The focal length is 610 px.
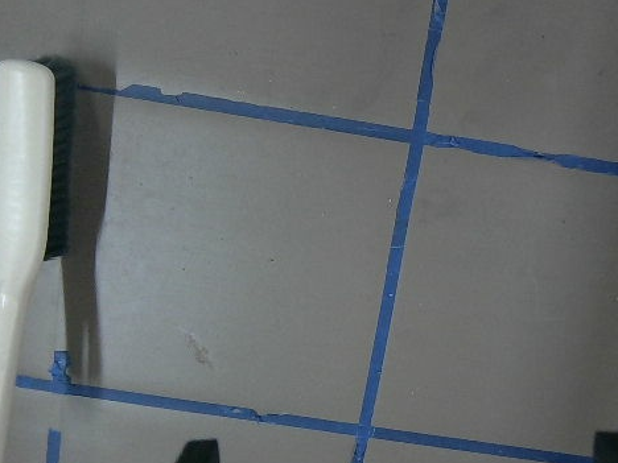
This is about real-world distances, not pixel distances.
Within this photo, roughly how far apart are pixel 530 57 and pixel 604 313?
20.6cm

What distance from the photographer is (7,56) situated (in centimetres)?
45.7

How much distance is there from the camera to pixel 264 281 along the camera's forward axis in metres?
0.477

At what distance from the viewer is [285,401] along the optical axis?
1.625ft

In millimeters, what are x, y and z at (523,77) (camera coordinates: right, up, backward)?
(155, 112, -434)

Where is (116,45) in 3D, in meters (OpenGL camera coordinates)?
(-0.136, 0.133, -0.449)

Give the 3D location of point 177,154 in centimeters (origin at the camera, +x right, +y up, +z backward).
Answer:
(-9.6, 5.7, -46.2)

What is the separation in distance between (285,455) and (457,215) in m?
0.240

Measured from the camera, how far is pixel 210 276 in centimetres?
47.8

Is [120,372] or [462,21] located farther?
[120,372]

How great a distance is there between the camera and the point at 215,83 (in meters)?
0.450

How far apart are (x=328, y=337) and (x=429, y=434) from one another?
11.7 centimetres

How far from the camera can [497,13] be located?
0.427 metres

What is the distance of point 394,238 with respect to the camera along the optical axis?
46.3cm

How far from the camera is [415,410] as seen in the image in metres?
0.490

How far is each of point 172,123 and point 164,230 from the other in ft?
0.263

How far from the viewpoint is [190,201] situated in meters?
0.468

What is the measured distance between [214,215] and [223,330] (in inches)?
3.59

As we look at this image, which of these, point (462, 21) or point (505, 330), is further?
point (505, 330)

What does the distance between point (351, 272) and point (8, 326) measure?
0.241 metres

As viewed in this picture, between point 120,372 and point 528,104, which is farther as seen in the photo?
point 120,372
